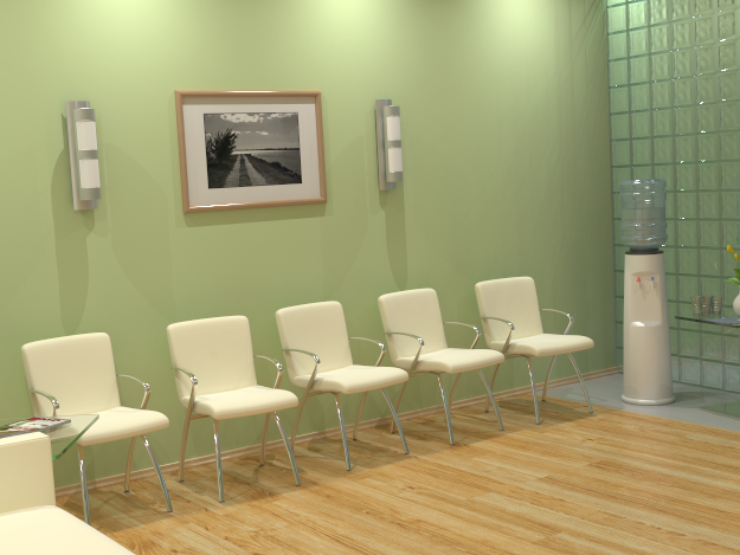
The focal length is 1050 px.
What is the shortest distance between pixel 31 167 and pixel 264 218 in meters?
1.45

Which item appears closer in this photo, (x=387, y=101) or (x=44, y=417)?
(x=44, y=417)

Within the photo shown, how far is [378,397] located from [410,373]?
1.57ft

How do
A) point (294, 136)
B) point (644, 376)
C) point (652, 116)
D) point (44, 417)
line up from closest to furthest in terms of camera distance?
point (44, 417), point (294, 136), point (644, 376), point (652, 116)

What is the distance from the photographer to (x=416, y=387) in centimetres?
708

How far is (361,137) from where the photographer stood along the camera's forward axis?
6.72 meters

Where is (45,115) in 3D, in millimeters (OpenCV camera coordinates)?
(-1715, -858, 5479)

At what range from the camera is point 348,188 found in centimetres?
668

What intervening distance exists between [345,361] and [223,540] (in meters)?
1.84

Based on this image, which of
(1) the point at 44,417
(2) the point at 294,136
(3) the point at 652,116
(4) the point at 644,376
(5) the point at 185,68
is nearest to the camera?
(1) the point at 44,417

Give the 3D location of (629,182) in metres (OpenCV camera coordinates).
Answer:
(1.71, -0.63, 7.06)

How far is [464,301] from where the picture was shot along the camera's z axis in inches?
288

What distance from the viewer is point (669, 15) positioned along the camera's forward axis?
7556 mm

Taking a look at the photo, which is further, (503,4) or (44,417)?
(503,4)

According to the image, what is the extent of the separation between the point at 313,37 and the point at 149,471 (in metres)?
2.79

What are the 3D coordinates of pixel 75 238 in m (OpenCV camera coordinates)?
(-1.59, -0.21, 5.61)

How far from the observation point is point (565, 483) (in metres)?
5.46

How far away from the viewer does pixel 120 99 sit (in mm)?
5725

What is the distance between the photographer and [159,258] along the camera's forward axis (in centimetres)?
591

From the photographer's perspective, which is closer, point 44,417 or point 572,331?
point 44,417

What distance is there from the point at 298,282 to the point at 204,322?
81 centimetres

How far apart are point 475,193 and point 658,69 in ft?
5.48

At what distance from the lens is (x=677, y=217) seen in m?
7.66
